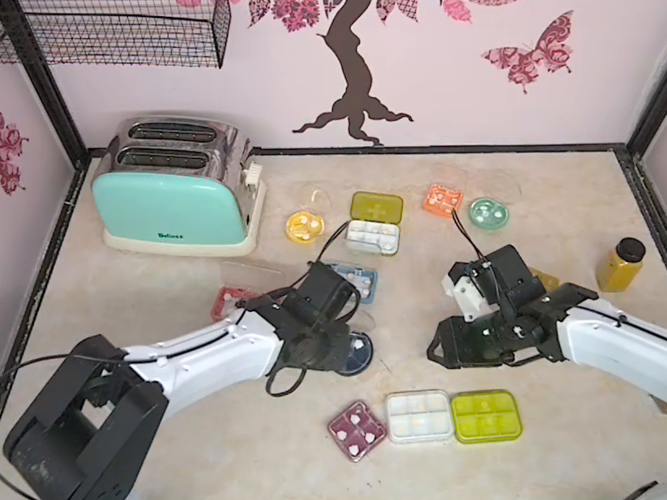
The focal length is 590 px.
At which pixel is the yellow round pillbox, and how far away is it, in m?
(305, 228), 1.096 m
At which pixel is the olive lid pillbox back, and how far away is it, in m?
(374, 225), 1.103 m
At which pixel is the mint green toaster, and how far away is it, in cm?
(178, 186), 97.8 cm
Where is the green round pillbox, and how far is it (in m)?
(486, 213), 1.127 m
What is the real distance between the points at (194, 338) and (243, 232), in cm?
48.3
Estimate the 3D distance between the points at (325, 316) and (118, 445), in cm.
32.3
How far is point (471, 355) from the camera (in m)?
0.79
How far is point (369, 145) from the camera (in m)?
1.27
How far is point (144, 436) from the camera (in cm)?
46.4
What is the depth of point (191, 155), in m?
0.98
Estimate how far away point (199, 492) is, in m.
0.82
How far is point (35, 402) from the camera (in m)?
0.47
